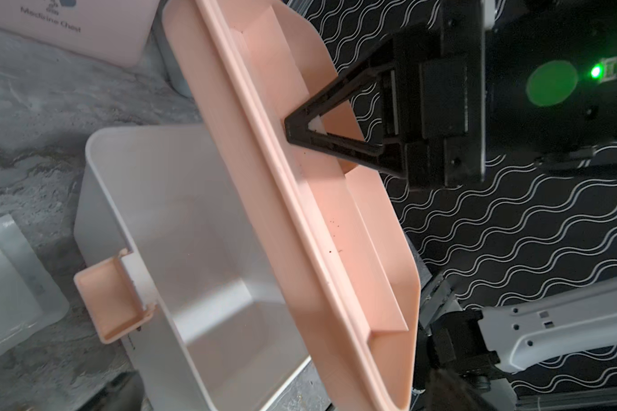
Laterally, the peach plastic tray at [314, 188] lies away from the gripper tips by 20 millimeters right.
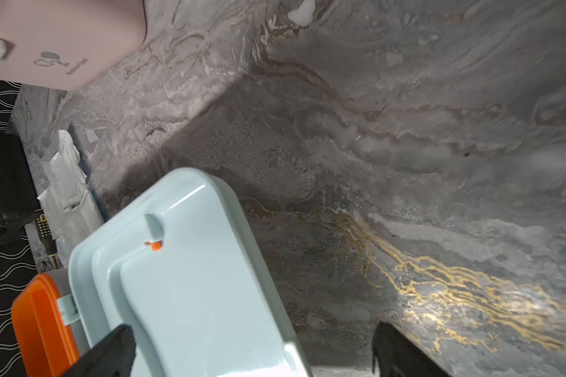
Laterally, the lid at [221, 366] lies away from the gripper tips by 24 millimeters left.
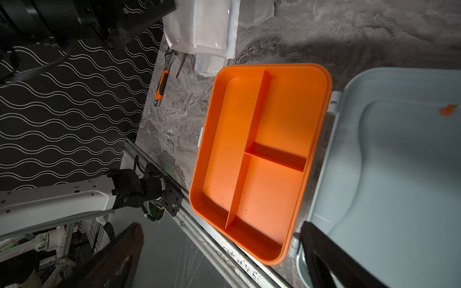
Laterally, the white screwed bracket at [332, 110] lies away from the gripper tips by 109 millimeters right.
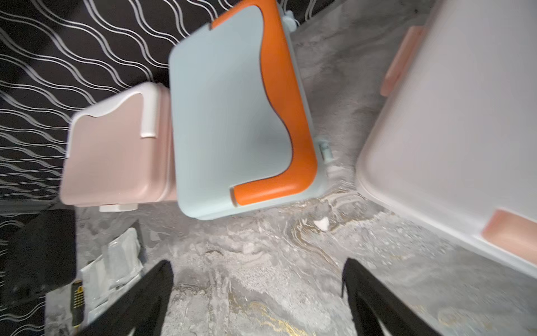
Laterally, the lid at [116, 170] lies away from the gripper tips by 190 millimeters left.
